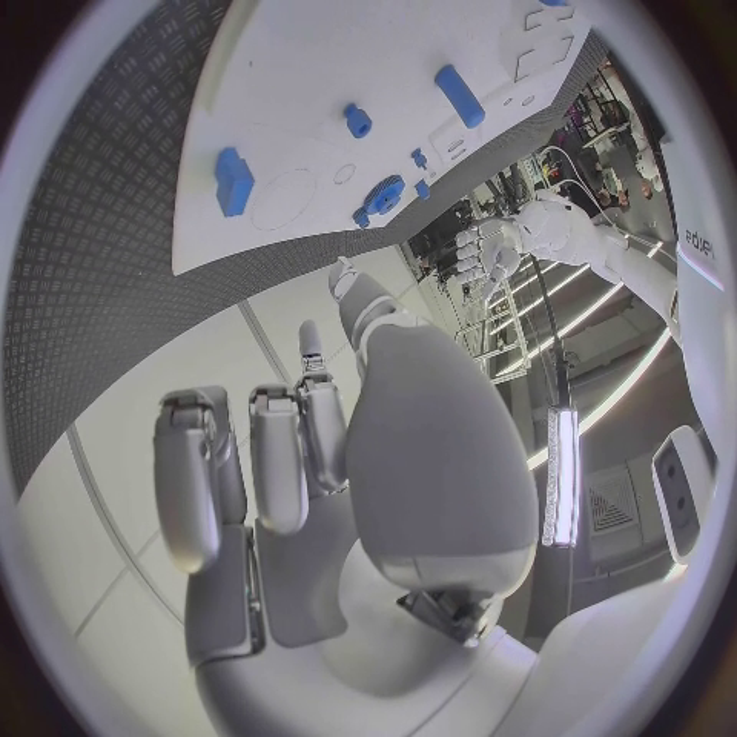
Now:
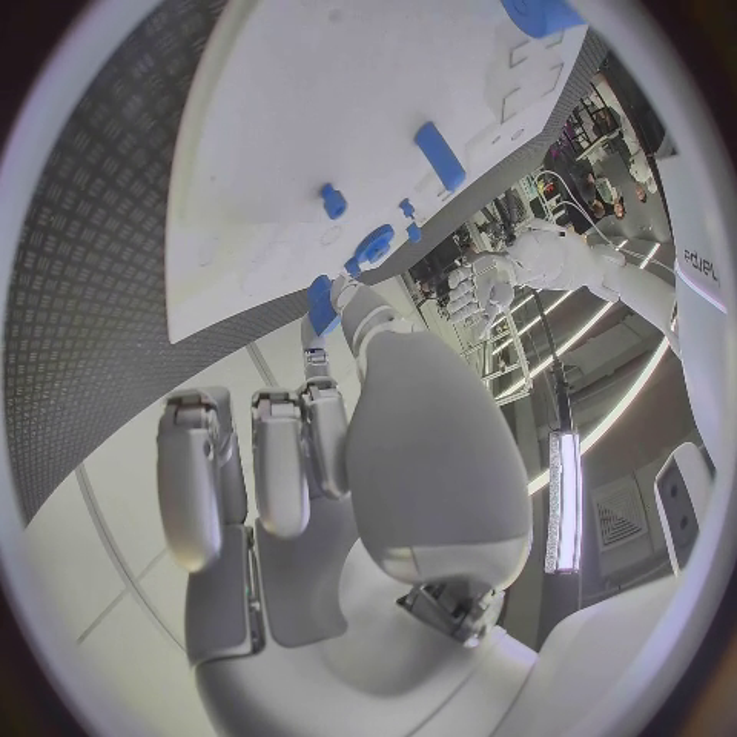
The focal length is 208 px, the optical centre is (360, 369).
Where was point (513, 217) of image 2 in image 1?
[518, 193]
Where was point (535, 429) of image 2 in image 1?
[530, 410]
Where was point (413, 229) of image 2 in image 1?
[422, 187]
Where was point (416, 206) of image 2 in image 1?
[428, 158]
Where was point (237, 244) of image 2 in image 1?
[254, 161]
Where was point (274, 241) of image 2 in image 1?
[290, 167]
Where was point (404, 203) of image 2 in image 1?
[416, 153]
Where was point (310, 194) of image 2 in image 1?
[334, 112]
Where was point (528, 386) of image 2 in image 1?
[527, 366]
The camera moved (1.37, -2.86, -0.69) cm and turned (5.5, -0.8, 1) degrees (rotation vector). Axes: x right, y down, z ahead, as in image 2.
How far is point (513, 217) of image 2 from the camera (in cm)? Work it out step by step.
Match in image 1: (518, 193)
Lens distortion: too large to triangulate
Depth by eye ≈ 58.1 cm
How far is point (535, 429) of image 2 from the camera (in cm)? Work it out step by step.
Match in image 1: (530, 410)
Lens distortion: too large to triangulate
Depth by eye ≈ 217.3 cm
